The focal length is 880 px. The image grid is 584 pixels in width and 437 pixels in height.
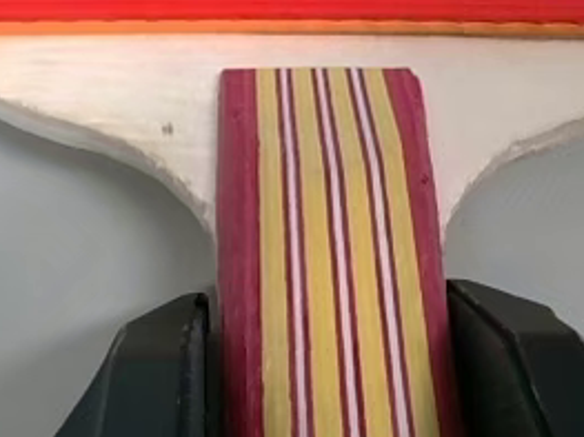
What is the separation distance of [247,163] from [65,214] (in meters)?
0.035

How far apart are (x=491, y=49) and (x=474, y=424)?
54mm

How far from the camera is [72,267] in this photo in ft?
0.378

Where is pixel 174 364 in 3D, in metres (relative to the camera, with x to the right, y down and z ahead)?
(-0.010, 0.012, 0.073)

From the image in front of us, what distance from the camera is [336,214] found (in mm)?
91

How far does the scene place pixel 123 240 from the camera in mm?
118

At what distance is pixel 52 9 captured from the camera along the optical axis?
0.109 metres

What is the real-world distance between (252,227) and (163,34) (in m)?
0.033

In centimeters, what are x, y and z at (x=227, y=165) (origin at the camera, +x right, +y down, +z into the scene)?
(-0.7, -0.6, 9.7)

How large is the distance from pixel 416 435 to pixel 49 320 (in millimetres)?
53

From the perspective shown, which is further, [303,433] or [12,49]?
[12,49]

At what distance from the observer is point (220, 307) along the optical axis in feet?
0.290

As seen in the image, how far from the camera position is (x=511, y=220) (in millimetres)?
130

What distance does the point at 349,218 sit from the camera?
91 millimetres

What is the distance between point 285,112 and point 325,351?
1.19 inches

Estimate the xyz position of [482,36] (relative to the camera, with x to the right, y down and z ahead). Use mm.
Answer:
(24, -23, 115)

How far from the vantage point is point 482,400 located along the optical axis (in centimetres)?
7.9

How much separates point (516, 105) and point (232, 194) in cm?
4.1

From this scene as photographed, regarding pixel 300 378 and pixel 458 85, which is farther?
pixel 458 85

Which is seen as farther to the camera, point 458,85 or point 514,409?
point 458,85

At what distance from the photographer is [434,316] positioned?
0.087 metres
